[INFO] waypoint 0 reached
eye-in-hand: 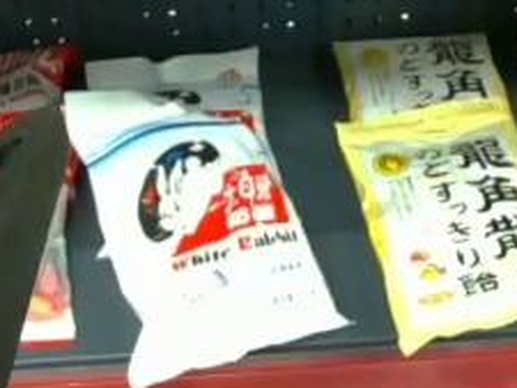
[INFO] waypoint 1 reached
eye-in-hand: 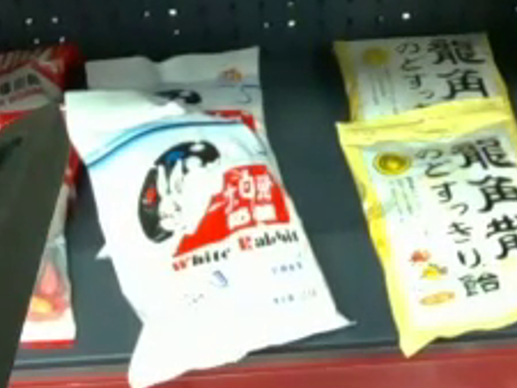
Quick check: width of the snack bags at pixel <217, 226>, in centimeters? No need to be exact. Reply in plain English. 12 cm wide.
